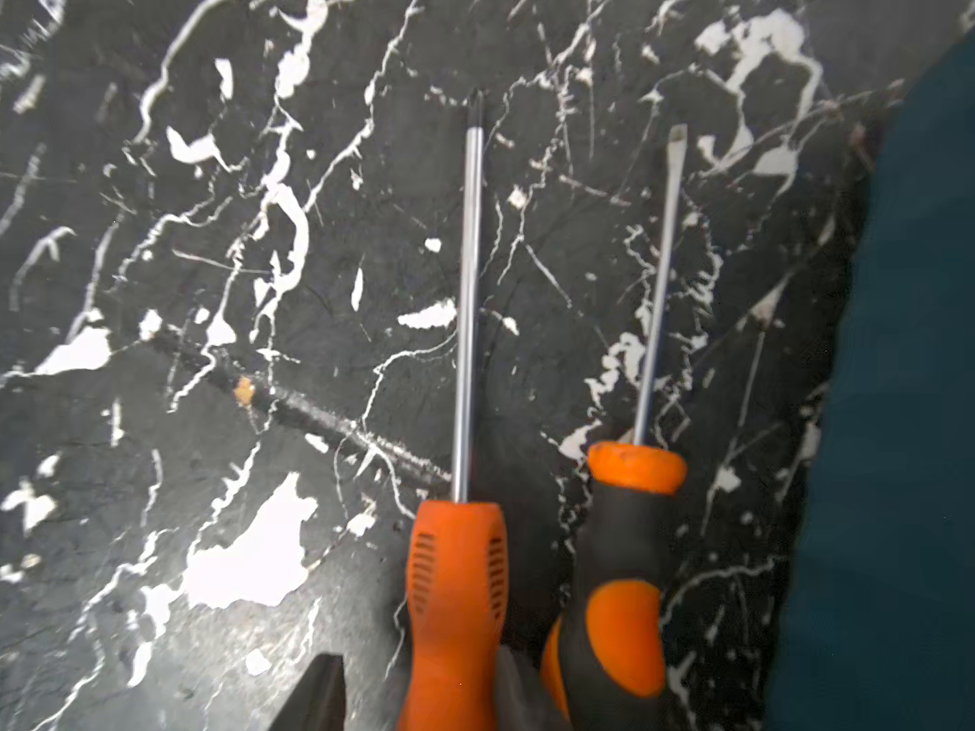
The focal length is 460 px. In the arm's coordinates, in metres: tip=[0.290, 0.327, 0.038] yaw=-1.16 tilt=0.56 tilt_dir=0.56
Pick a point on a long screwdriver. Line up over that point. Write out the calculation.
Long screwdriver: pixel (601, 669)
Where the gripper would land: (423, 677)
Offset right in the image ≈ 0.035 m
Offset up in the image ≈ 0.003 m
Image right, in the arm's axes = (cos(yaw), sin(yaw)) = (cos(-1.16), sin(-1.16)) = (0.399, -0.917)
Image up, in the arm's axes = (-sin(yaw), cos(yaw)) = (0.917, 0.399)
Move = offset right · image right + offset up · image up = 0.035 · (0.399, -0.917) + 0.003 · (0.917, 0.399) = (0.017, -0.031) m
New position = tip + move = (0.290, 0.327) + (0.017, -0.031) = (0.307, 0.296) m
Length of the move = √(0.017² + (-0.031)²) = 0.035 m
Already lined up (within 0.02 m)? 0.035 ≥ 0.02, so no
